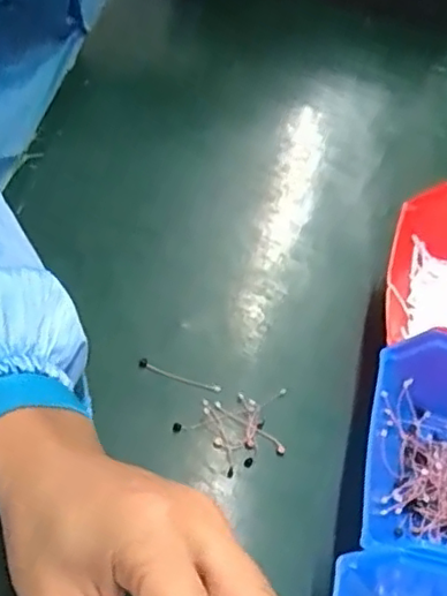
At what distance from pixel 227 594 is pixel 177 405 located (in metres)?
0.183

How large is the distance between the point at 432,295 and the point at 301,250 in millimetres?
90

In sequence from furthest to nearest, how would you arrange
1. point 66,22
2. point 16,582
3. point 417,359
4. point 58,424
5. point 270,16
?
point 66,22
point 270,16
point 417,359
point 58,424
point 16,582

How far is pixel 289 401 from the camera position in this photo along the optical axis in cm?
40.0

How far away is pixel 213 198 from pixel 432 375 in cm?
20.1

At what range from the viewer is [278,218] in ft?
1.592

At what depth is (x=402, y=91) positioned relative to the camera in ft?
2.007

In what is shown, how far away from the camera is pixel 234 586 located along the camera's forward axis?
20.9 cm

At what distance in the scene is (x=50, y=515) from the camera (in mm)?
232

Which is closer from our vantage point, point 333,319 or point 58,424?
point 58,424

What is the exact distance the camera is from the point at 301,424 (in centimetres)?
39.2

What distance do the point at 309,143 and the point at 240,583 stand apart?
39.4cm

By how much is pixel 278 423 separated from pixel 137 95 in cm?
33.0

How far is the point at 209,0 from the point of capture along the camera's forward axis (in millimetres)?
665

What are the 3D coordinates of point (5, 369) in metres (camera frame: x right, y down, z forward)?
(-0.095, 0.031, 0.291)

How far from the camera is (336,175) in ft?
1.750

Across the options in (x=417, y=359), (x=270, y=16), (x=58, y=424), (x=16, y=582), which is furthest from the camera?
(x=270, y=16)

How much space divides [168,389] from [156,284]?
0.079 metres

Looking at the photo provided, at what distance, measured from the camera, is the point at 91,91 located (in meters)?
0.577

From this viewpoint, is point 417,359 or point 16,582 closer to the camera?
point 16,582

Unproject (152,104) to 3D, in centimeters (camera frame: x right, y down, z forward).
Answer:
(-6.0, -15.5, 59.4)

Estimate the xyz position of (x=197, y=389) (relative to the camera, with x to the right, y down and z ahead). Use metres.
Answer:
(-0.015, 0.054, 0.394)

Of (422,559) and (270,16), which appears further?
(270,16)
